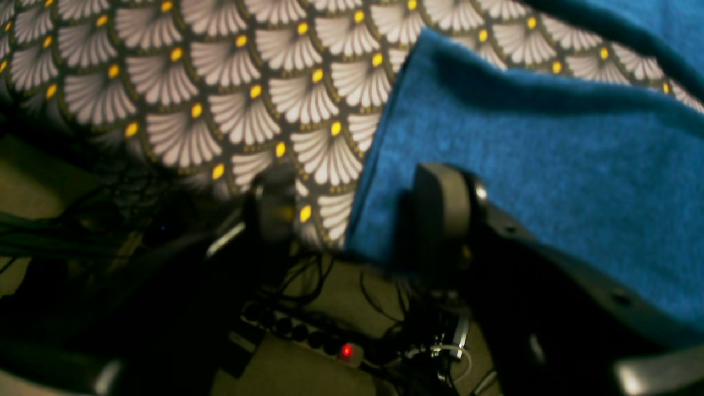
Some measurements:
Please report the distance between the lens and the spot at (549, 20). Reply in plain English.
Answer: Maybe 156 mm.
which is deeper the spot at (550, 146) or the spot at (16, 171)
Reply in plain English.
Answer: Probably the spot at (16, 171).
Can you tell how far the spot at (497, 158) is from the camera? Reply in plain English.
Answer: Close to 132 mm.
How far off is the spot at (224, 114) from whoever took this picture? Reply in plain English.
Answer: Roughly 125 mm.
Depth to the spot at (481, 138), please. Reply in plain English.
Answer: 133 mm or so.
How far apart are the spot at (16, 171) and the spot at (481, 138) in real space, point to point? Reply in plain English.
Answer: Approximately 1212 mm.
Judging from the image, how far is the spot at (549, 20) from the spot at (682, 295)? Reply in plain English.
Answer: Around 143 mm.
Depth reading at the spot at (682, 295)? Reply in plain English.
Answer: It's 120 mm away.
